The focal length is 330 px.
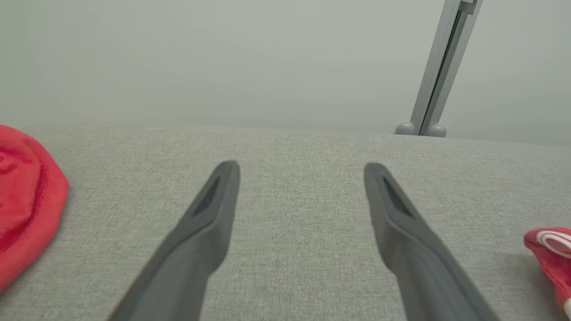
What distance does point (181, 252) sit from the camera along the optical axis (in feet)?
0.245

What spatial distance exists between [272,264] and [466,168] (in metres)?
0.228

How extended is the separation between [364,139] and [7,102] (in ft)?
2.459

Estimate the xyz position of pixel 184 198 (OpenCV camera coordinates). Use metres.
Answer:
(-0.079, 0.030, 0.266)

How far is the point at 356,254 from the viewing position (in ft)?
0.723

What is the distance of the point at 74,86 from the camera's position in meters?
0.673

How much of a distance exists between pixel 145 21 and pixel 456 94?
2.014 ft

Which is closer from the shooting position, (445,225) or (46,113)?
(445,225)

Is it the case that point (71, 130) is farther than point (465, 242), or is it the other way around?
point (71, 130)

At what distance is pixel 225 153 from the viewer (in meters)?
0.329

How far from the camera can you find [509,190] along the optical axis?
28.8cm

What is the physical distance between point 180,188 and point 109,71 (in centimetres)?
49.2

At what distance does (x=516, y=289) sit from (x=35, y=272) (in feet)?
0.985

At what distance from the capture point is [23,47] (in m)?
0.630

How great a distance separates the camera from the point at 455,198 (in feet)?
0.904

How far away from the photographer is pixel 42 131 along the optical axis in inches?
14.47

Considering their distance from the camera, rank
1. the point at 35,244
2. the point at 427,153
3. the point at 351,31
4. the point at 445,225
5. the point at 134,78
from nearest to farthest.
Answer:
the point at 35,244
the point at 445,225
the point at 427,153
the point at 351,31
the point at 134,78

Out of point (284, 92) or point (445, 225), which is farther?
point (284, 92)

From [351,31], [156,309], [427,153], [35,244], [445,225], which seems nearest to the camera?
[156,309]

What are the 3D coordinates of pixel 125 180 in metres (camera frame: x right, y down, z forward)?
(-0.134, 0.017, 0.285)

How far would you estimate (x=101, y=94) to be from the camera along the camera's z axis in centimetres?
68.0

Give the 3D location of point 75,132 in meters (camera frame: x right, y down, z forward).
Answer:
(-0.226, -0.031, 0.366)

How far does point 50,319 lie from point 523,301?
0.274m
